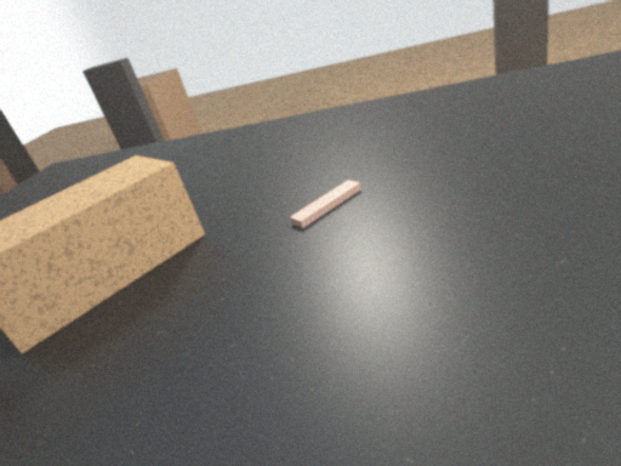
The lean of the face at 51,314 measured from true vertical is 0°.
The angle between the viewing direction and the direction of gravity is 60°.
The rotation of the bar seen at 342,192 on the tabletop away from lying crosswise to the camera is 41°.
